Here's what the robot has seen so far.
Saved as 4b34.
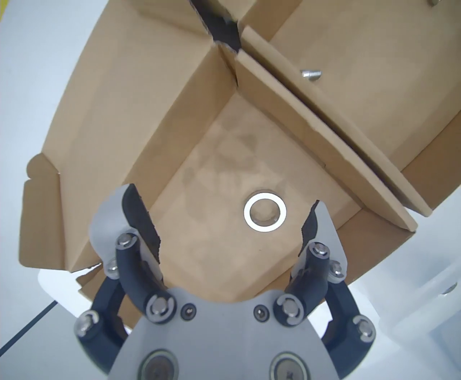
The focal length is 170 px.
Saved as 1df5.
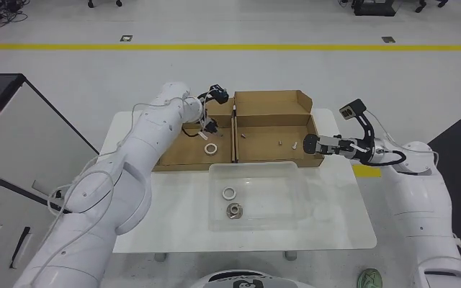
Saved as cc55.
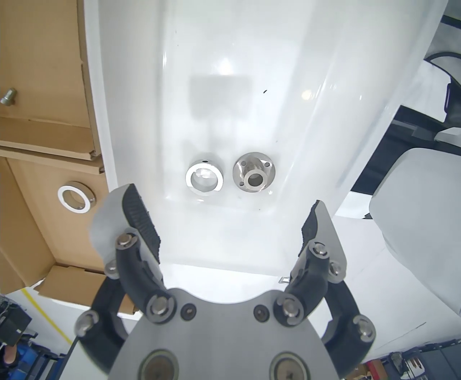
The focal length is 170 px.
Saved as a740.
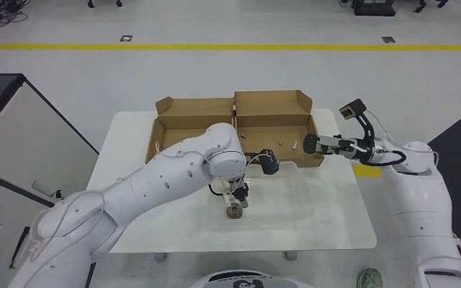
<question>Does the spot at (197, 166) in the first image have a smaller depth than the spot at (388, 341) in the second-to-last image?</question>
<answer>Yes.</answer>
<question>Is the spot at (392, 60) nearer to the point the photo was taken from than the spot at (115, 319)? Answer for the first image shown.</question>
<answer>No.</answer>
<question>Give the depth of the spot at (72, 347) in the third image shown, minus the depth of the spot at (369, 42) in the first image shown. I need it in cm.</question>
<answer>41.3 cm.</answer>
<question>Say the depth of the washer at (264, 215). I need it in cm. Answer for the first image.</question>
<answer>~21.7 cm.</answer>
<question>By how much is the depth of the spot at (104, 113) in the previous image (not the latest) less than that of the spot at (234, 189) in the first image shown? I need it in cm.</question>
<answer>10.3 cm.</answer>
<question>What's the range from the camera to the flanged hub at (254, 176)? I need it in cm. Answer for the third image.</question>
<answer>~21.7 cm.</answer>
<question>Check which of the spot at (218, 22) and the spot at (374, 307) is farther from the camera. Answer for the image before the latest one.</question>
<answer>The spot at (374, 307).</answer>
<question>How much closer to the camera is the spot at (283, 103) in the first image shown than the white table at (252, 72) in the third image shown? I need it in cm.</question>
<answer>4.6 cm.</answer>
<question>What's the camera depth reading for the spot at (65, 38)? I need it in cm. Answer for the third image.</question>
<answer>~15.6 cm.</answer>
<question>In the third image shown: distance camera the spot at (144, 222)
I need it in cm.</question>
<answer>~9.5 cm.</answer>
